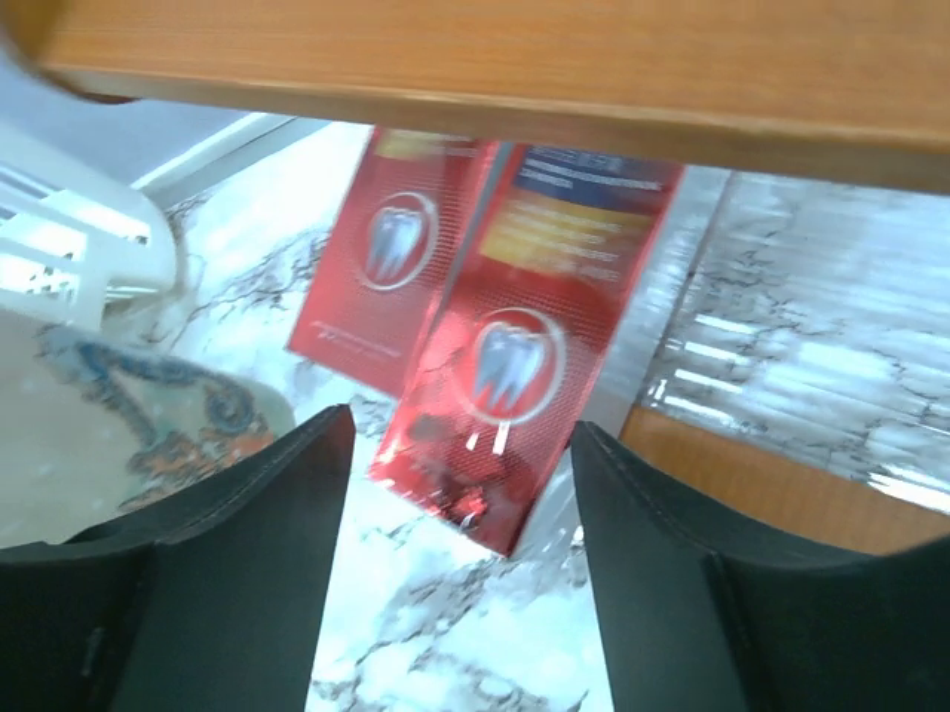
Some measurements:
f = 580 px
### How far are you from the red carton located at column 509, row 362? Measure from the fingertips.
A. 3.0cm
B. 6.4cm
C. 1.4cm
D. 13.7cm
A

